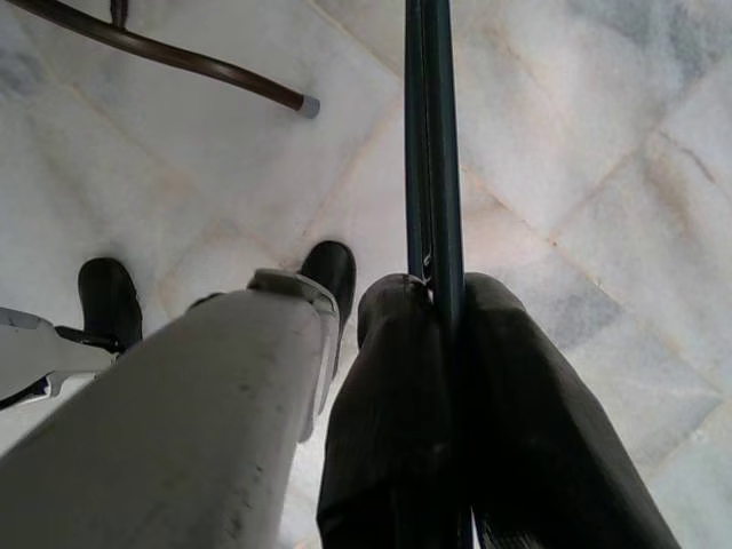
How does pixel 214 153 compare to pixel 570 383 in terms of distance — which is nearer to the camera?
pixel 570 383

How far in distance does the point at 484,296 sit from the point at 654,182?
2.152ft

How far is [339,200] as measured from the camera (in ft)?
2.014

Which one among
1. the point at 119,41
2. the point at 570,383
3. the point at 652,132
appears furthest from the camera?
the point at 652,132

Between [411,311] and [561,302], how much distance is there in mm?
608

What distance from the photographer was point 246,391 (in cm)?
14.9

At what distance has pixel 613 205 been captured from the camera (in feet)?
2.024

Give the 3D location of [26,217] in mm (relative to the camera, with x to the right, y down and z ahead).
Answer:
(-457, -65, 625)

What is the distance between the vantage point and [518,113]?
606 mm

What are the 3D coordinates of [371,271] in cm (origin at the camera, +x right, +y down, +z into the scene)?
(0.5, 0.6, 62.2)

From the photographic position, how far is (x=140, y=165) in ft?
2.023

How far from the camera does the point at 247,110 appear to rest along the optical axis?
0.605 m

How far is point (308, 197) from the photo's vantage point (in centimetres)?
61.4

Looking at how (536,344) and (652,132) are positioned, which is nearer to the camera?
(536,344)

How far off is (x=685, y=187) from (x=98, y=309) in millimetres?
778

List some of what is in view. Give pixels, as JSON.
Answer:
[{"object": "hanger", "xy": [434, 136]}]

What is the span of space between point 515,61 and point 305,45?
0.884 feet

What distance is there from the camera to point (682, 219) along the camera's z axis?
0.619 m
